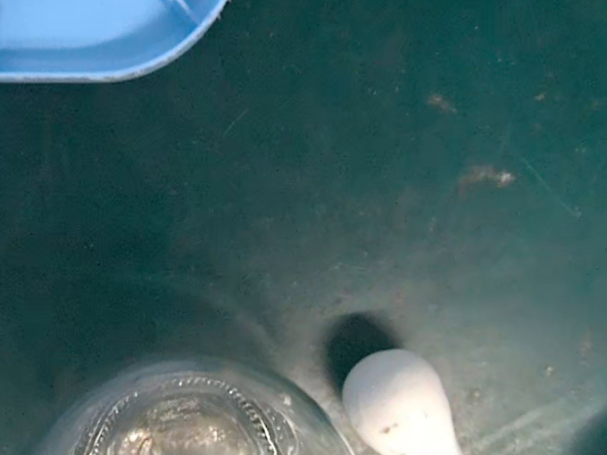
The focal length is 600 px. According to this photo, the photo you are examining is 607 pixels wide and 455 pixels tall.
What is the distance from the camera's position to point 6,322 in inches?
5.85

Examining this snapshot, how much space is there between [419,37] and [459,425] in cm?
9.8

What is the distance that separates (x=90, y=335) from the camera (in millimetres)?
154

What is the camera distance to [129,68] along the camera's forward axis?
138 millimetres

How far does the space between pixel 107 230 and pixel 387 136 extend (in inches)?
3.07

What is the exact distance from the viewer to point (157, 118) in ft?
0.503

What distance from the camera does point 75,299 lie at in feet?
0.499

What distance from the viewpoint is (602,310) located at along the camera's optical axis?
0.597 feet

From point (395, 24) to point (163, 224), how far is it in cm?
7.8

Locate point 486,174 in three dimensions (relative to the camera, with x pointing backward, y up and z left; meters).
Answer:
(-0.173, 0.013, -0.046)

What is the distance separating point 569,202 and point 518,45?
0.041 m

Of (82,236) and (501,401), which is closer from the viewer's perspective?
(82,236)

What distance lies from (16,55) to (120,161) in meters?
0.036

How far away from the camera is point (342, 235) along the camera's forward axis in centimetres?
16.6

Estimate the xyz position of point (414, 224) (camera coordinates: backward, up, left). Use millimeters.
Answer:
(-170, 0, -27)

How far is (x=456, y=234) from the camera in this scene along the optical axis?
0.566 ft

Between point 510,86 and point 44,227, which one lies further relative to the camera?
point 510,86

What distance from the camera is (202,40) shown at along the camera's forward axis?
0.154 meters

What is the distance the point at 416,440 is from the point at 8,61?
13.1cm

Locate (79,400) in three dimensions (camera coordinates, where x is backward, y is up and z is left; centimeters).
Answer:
(-15.4, -4.4, 6.1)
